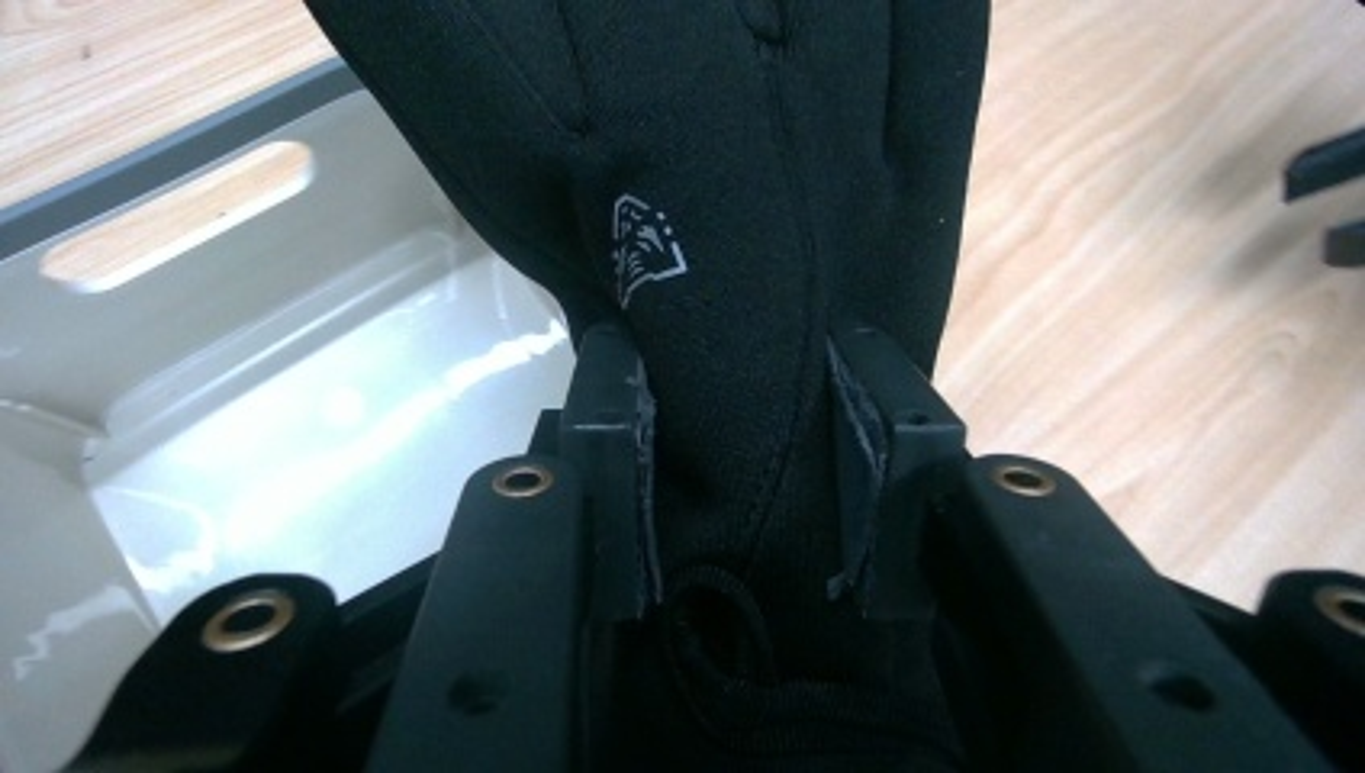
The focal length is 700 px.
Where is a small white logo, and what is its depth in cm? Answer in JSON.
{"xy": [645, 256], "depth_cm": 9.5}
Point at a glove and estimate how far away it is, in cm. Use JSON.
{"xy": [758, 178], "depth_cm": 9.4}
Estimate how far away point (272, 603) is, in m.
0.060
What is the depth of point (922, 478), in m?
0.081
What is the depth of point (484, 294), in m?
0.283
